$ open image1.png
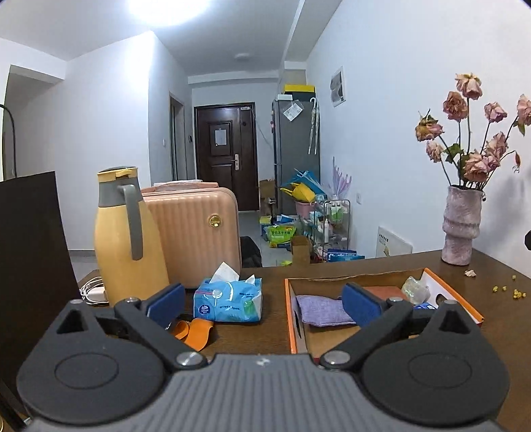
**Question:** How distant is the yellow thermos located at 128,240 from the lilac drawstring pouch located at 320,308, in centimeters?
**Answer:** 36.3

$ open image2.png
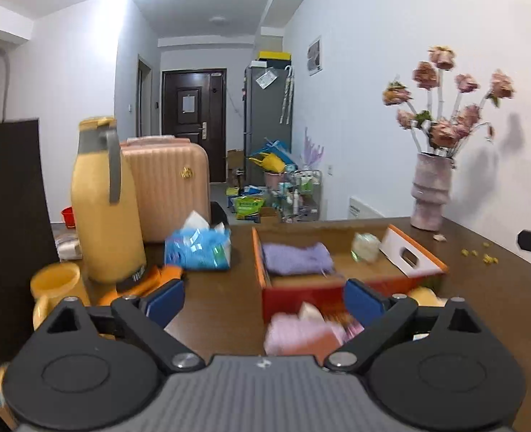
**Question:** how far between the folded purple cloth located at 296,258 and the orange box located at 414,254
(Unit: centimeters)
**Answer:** 24.7

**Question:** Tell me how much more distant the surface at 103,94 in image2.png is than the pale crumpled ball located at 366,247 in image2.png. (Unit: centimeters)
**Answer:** 165.1

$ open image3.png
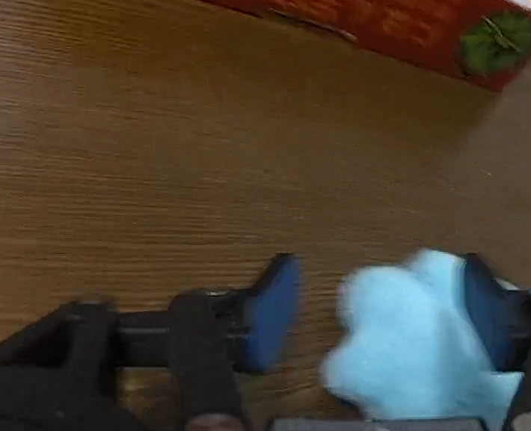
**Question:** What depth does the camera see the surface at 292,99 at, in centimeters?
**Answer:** 27.5

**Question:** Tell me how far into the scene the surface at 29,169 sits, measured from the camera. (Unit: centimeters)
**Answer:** 19.4

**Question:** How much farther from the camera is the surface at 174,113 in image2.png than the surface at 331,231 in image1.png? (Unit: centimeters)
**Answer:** 215.8

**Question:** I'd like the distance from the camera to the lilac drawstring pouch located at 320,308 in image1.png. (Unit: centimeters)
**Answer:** 44.0

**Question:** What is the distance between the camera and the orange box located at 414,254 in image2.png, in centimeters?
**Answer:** 48.6

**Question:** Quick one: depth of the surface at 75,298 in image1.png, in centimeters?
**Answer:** 34.4

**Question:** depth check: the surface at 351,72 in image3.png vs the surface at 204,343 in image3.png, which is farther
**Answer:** surface at 351,72 in image3.png

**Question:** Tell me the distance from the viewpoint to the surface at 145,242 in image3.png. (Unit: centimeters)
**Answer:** 19.7

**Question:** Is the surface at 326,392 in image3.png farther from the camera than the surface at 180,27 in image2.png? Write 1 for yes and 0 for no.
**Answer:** 0

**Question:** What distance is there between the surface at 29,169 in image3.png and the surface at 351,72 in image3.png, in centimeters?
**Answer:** 19.1

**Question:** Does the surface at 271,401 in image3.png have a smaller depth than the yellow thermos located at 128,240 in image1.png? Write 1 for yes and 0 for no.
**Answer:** 1

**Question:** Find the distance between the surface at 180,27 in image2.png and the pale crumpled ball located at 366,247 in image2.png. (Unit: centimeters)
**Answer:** 435.4

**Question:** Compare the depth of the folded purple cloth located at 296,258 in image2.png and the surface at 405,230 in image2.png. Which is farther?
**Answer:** surface at 405,230 in image2.png

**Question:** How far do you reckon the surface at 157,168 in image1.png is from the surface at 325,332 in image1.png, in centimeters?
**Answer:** 285.1

